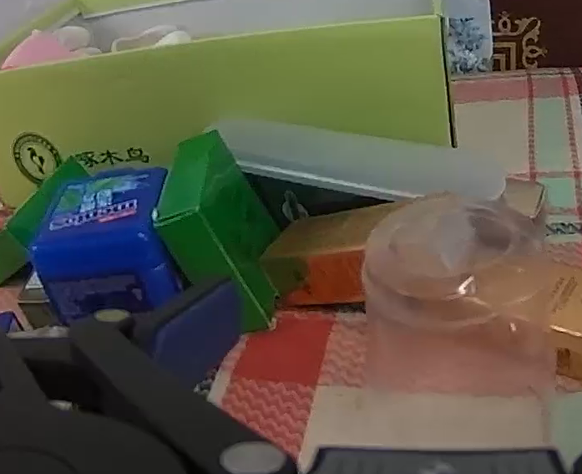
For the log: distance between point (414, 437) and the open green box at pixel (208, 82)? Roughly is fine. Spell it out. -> eighteen centimetres
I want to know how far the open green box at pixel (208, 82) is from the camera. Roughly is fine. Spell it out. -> twenty-nine centimetres
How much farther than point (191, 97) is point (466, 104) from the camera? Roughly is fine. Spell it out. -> seven centimetres
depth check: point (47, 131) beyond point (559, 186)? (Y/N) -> Y
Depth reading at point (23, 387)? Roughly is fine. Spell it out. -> eight centimetres
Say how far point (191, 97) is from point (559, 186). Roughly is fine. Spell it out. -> eighteen centimetres
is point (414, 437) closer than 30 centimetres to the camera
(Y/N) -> Y
